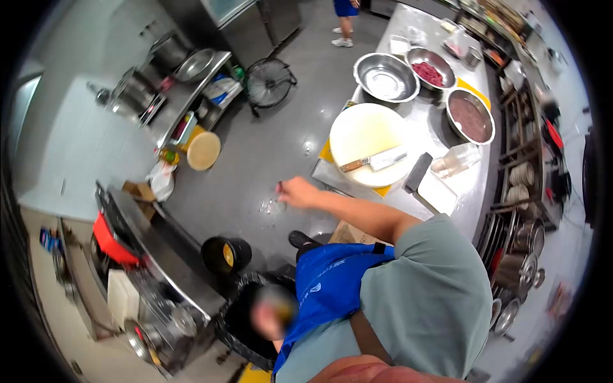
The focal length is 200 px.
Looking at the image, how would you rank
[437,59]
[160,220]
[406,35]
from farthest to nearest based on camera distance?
[160,220] → [406,35] → [437,59]

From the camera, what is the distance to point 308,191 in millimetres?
499

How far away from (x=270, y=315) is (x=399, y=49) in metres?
1.432

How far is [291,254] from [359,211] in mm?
1216

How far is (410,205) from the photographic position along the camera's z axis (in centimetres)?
72.0

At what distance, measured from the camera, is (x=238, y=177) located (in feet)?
5.522

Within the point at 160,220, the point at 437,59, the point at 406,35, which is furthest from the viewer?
the point at 160,220

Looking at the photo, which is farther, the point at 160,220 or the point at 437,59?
the point at 160,220

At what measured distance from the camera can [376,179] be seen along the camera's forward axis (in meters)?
0.734

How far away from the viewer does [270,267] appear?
1.500 m

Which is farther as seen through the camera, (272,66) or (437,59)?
(272,66)

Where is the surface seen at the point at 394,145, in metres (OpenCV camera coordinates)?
(0.396, -0.143, 0.739)

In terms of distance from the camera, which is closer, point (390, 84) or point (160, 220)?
point (390, 84)

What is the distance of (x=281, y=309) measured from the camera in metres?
0.558

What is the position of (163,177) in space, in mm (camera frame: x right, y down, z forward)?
(-1407, -17, 1689)

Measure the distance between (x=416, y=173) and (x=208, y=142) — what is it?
5.058ft

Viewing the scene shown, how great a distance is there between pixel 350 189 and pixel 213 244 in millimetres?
1187

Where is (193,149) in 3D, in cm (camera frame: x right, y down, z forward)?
(-87.0, -25.2, 143.9)

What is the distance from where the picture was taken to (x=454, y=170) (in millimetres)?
662

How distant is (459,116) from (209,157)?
1.829 m

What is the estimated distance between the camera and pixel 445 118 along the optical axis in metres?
0.775

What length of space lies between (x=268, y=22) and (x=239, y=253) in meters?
2.206

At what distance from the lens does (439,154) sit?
727 millimetres
